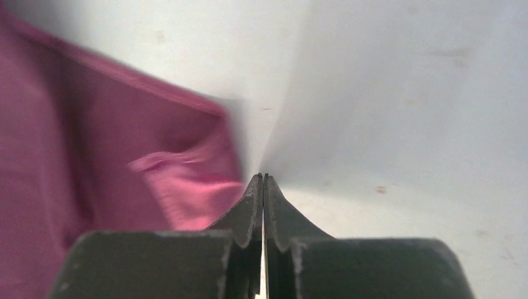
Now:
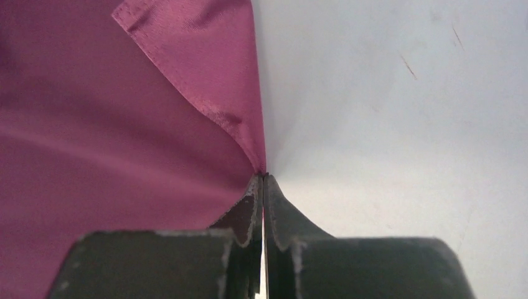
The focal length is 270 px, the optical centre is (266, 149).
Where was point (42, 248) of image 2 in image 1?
out of view
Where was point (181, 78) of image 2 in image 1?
hidden
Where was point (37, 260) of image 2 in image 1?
out of view
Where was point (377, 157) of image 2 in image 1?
out of view
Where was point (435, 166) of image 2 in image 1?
out of view
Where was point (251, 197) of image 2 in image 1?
on the gripper
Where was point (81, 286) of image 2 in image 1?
on the gripper
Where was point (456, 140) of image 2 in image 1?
out of view
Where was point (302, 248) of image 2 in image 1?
on the gripper
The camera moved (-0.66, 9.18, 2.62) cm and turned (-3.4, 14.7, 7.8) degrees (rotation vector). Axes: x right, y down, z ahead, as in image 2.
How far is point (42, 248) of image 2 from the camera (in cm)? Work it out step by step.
Same point in image 1: out of view, so can't triangulate
Estimated depth: about 15.2 cm
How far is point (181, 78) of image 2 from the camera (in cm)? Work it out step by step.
Same point in image 1: hidden, so can't triangulate
Estimated depth: about 13.2 cm
